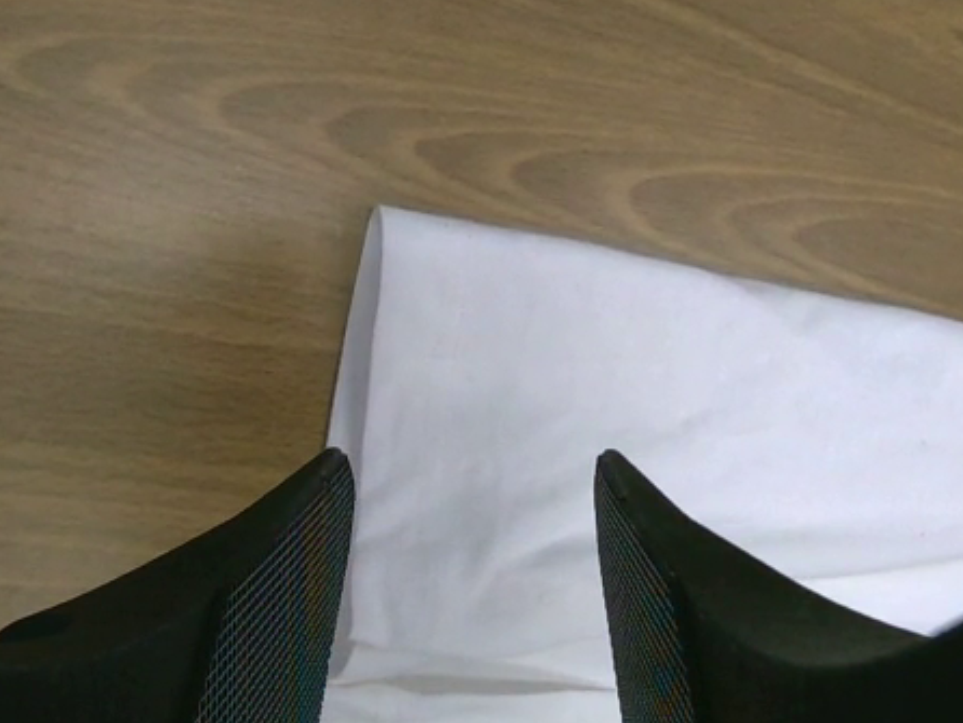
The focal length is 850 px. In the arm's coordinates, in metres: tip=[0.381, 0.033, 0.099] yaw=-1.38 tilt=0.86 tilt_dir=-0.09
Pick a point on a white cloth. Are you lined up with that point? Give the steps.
White cloth: pixel (927, 469)
Going straight down, the gripper lands at: (389, 418)
Gap right in the picture ≈ 0.177 m
Gap up in the picture ≈ -0.023 m
Picture right, in the arm's axes = (cos(yaw), sin(yaw)) = (cos(-1.38), sin(-1.38)) = (0.190, -0.982)
Picture up, in the arm's axes = (-sin(yaw), cos(yaw)) = (0.982, 0.190)
Move = gap right × picture right + gap up × picture up = 0.177 × (0.190, -0.982) + (-0.023) × (0.982, 0.190) = (0.011, -0.178) m
Target = tip + move = (0.381, 0.033) + (0.011, -0.178) = (0.392, -0.145) m
Length of the move = √(0.011² + (-0.178)²) = 0.178 m
Lined up (within 0.02 m)? 0.178 ≥ 0.02, so no
